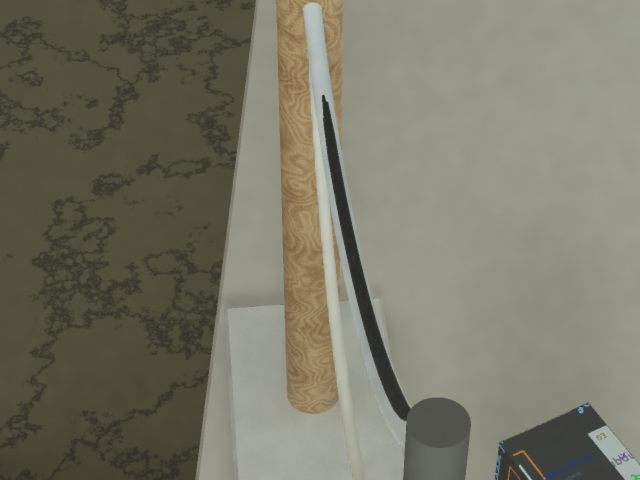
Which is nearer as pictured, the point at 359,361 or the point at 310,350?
the point at 310,350

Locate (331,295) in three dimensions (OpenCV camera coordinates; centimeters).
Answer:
(0.4, 2.1, 60.6)

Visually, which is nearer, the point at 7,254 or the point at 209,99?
the point at 7,254

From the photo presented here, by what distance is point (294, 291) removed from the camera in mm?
737

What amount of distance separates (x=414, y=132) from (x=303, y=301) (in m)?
0.259

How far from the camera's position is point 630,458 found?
0.564 metres

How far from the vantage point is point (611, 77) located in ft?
3.303

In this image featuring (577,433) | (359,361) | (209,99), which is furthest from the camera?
(209,99)

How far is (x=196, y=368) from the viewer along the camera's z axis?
1.788 metres

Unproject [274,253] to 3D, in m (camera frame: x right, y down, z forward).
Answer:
(-0.026, 0.008, 0.898)

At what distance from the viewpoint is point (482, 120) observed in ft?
3.208

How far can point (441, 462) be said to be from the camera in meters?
0.314

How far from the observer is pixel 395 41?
3.389 ft

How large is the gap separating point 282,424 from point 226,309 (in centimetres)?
8.4

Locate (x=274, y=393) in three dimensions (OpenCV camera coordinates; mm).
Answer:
(-23, 78, 806)

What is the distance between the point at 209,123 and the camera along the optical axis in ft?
6.828

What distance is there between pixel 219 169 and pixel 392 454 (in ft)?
4.154

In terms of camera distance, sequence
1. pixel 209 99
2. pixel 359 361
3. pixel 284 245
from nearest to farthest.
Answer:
1. pixel 284 245
2. pixel 359 361
3. pixel 209 99

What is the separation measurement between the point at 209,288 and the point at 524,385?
42.14 inches

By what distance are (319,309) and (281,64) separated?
0.464 ft

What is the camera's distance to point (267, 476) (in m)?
0.769

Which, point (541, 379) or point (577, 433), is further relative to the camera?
point (541, 379)

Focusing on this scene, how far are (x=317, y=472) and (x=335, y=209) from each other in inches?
10.66
